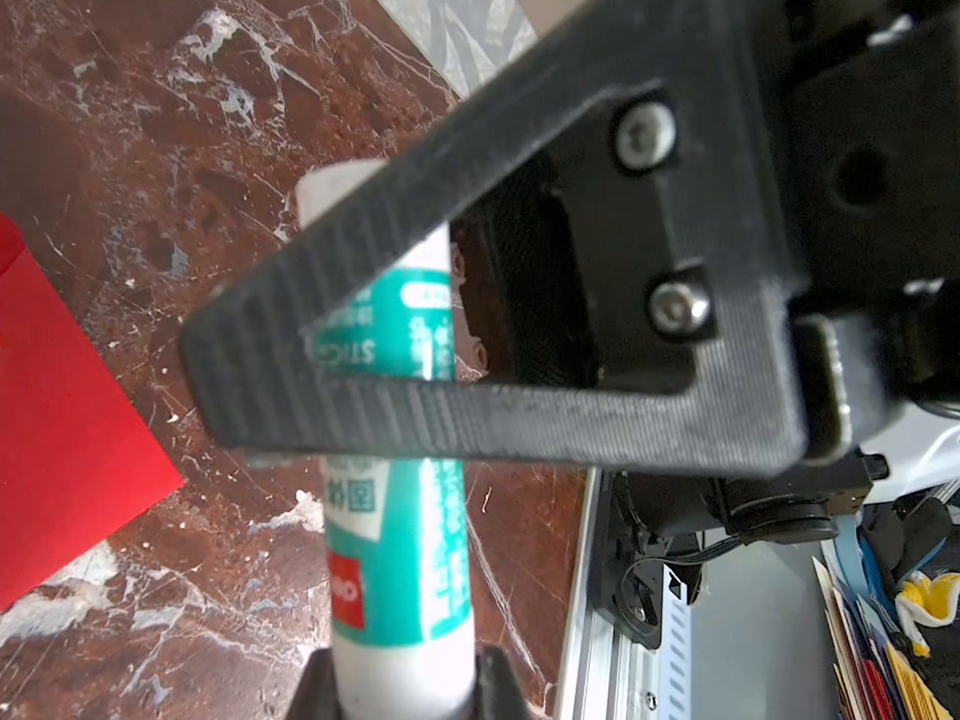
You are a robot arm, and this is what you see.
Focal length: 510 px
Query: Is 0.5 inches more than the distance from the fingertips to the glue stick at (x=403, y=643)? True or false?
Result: false
